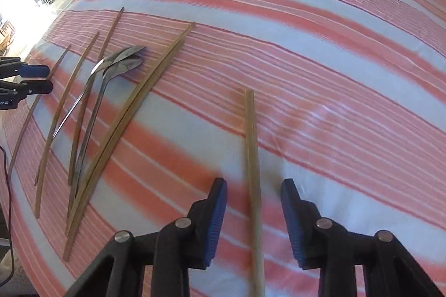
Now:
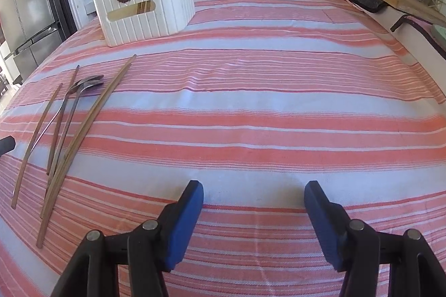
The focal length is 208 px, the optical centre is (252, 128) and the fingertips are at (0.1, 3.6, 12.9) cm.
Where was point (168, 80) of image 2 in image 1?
[231, 103]
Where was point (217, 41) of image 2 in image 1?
[317, 43]
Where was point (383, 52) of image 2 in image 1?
out of view
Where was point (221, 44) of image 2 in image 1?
[323, 54]
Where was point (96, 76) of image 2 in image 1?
[135, 50]
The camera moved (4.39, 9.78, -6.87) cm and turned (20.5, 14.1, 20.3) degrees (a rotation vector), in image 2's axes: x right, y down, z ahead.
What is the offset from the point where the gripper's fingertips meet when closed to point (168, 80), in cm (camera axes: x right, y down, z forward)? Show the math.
Same point in image 1: (231, 103)
Lens distortion: small
With the camera's turn undone = (231, 103) rotated by (-20.5, -14.1, -20.3) degrees = (182, 198)
Shift in y = 198 - 80 = 118 px
Pixels from centre = 198 - 128 = 70 px
Depth = (focal length * move down - pixels from centre * move ahead) / shift = (208 * 9.78 - 70 * (-6.87)) / 118 = (2034.24 - (-480.9)) / 118 = 2515.14 / 118 = 21.3 cm
Right of the camera ≈ -9.4 cm
Down from the camera ≈ -5.4 cm
Offset = (right, down, depth) - fingertips = (-9.4, -5.4, 21.3) - (0.1, 3.6, 12.9) = (-9.5, -9.0, 8.4) cm
Would closing now pinch that exact spot? no
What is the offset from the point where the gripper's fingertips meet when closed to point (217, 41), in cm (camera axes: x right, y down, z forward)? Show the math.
Same point in image 1: (317, 43)
Lens distortion: large, but it has little effect on this depth
With the camera's turn undone = (317, 43) rotated by (-20.5, -14.1, -20.3) degrees = (244, 115)
Shift in y = 115 - 41 = 74 px
Pixels from centre = 115 - 128 = -13 px
Depth = (focal length * move down - pixels from centre * move ahead) / shift = (208 * 9.78 - (-13) * (-6.87)) / 74 = (2034.24 - 89.31) / 74 = 1944.93 / 74 = 26.3 cm
Right of the camera ≈ -4.9 cm
Down from the camera ≈ -11.9 cm
Offset = (right, down, depth) - fingertips = (-4.9, -11.9, 26.3) - (0.1, 3.6, 12.9) = (-5.0, -15.5, 13.4) cm
Would closing now pinch that exact spot? no
